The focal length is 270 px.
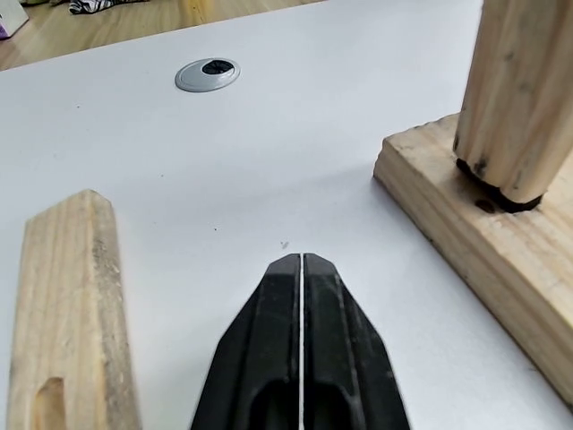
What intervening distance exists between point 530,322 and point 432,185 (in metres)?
0.066

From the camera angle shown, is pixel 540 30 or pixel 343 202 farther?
pixel 343 202

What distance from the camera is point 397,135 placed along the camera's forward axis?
5.85 inches

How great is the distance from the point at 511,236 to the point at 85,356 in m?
0.169

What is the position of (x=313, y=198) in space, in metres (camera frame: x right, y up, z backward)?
(0.012, 0.021, -0.160)

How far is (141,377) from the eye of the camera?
4.41 inches

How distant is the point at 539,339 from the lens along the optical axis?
0.101 metres

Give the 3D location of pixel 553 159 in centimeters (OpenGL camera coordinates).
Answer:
(9.2, 2.7, -9.5)

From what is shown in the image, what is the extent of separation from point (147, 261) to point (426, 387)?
0.142 metres

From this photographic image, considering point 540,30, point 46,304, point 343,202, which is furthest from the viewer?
point 343,202

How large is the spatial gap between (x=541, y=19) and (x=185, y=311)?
0.544ft

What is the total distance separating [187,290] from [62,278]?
2.08 inches

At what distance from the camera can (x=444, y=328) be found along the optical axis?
11.7cm

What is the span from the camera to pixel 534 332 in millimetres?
102

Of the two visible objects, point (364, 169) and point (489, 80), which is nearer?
point (489, 80)

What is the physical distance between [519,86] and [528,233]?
5.5 centimetres

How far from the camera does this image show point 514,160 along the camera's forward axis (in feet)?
0.335

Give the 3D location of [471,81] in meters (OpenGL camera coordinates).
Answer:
(0.071, 0.061, -0.108)

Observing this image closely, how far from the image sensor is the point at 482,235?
0.361 ft

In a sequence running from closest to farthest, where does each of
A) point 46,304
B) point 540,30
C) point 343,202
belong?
1. point 540,30
2. point 46,304
3. point 343,202

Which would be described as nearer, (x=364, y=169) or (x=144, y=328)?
(x=144, y=328)

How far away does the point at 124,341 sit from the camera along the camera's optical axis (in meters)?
0.117

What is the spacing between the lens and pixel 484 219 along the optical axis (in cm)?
11.3
